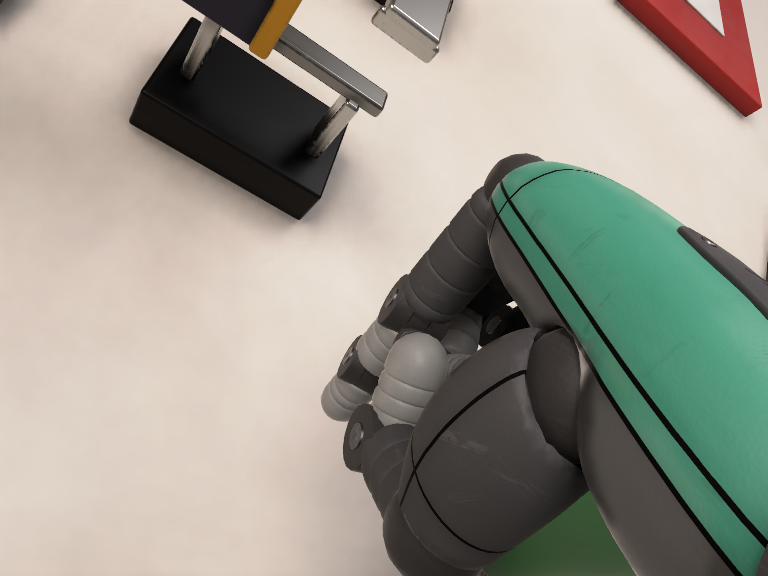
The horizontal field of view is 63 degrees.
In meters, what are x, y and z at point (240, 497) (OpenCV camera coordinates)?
(-0.063, 0.091, 0.272)

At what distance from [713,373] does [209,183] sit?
0.288 metres

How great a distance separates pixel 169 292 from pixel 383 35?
0.882ft

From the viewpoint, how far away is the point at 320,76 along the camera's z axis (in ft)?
0.964

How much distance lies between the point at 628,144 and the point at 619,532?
585mm

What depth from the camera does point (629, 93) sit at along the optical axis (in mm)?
648

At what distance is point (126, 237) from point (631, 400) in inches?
10.21

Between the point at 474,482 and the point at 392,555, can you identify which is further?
the point at 392,555

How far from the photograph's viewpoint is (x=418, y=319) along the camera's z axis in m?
0.163

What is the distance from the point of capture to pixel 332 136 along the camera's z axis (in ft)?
1.043

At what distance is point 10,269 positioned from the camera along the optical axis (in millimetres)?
256

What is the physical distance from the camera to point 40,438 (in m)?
0.239

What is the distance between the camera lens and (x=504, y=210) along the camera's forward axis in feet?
0.411

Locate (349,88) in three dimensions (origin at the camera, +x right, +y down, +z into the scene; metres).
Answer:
(-0.016, -0.095, 0.296)

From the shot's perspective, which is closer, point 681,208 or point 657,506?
point 657,506

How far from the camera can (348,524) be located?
0.294m

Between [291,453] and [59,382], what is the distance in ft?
0.343

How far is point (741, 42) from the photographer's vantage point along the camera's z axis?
0.847 meters

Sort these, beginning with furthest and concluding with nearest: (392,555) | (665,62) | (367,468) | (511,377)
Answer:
(665,62)
(367,468)
(392,555)
(511,377)

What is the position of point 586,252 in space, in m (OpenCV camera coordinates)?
(0.033, -0.006, 0.103)

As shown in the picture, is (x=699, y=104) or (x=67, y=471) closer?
(x=67, y=471)

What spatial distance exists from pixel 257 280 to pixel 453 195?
0.169 meters

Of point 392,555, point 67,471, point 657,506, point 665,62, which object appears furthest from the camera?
point 665,62
